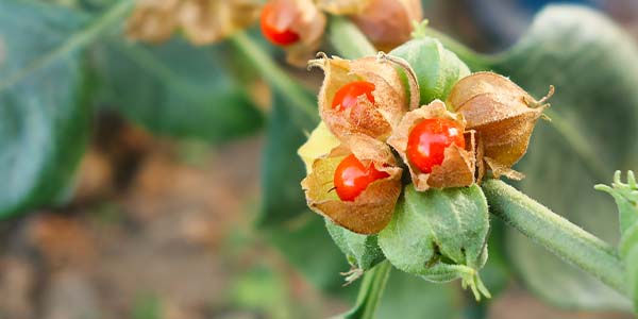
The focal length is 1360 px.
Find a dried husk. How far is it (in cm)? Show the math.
Position in the image: (498, 118)
Edge pixels: (475, 73), (522, 177)
Size in pixels = √((522 - 475)² + (177 - 73)²) = 114 px
Physical size ≈ 1.7 cm
Depth = focal length · physical size / size in pixels = 1360 · 1.7 / 114 = 20.3 cm
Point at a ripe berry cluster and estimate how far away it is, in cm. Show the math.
Position in the image: (406, 136)
Edge pixels: (304, 157), (544, 106)
Size in pixels = √((544 - 304)² + (157 - 106)²) = 245 px
Physical size ≈ 3.6 cm
Depth = focal length · physical size / size in pixels = 1360 · 3.6 / 245 = 20.0 cm
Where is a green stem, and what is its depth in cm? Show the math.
Position in the image: (556, 234)
Edge pixels: (483, 185), (626, 289)
Size in pixels = √((626 - 483)² + (289 - 185)²) = 177 px
Physical size ≈ 2.4 cm
Depth = focal length · physical size / size in pixels = 1360 · 2.4 / 177 = 18.4 cm
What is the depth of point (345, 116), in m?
0.197
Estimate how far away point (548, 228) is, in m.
0.186
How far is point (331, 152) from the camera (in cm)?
19.9
